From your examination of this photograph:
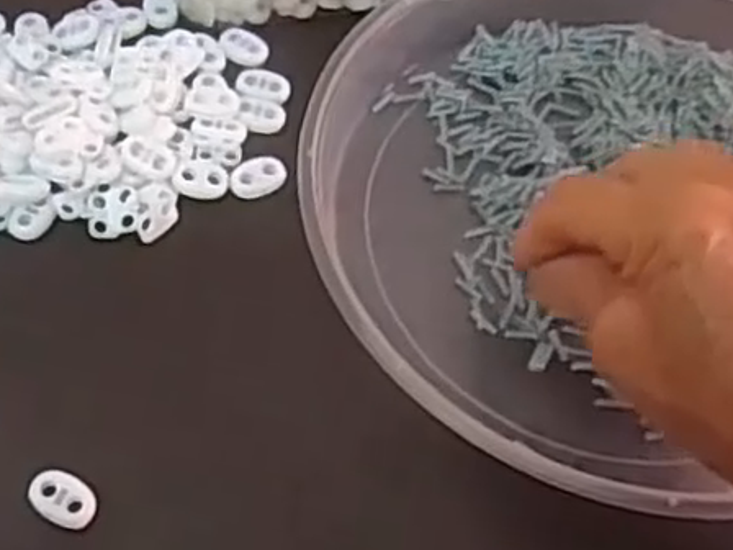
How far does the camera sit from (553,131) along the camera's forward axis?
0.434 metres

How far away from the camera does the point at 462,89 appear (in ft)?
1.439

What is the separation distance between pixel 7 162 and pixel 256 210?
9.8 centimetres

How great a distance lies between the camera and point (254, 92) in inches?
16.54

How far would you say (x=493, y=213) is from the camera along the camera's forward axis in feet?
1.340

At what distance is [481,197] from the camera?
41.3cm

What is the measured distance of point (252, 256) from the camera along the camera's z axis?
395 millimetres

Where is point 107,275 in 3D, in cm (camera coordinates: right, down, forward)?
(-9.9, 0.0, 37.8)

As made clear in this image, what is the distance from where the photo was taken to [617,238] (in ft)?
0.998

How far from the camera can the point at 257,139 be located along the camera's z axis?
1.355 feet

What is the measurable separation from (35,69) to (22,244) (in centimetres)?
7.8

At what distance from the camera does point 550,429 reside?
1.200 ft

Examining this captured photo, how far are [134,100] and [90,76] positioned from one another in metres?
0.022

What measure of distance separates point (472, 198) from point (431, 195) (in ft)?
0.052

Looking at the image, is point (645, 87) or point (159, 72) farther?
point (645, 87)

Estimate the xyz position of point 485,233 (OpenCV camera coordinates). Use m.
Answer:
(0.043, -0.017, 0.405)

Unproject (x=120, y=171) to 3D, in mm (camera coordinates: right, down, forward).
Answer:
(-96, -41, 387)

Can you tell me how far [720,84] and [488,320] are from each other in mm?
155

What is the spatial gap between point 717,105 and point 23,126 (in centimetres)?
28.3
